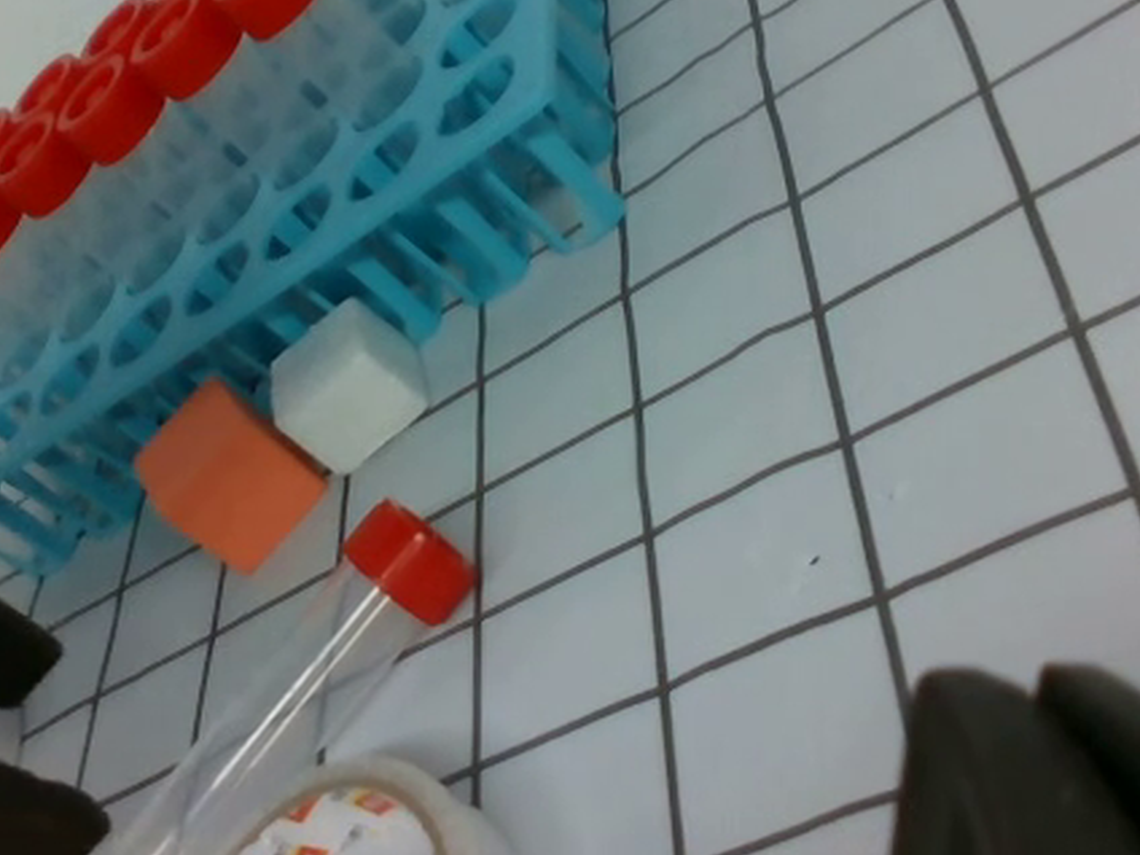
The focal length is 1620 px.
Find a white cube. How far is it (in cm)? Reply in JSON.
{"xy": [350, 385], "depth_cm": 43.9}
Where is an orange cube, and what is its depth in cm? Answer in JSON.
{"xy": [224, 477], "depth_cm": 44.8}
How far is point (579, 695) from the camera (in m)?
0.344
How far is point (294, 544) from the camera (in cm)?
45.1
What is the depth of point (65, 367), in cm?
51.3
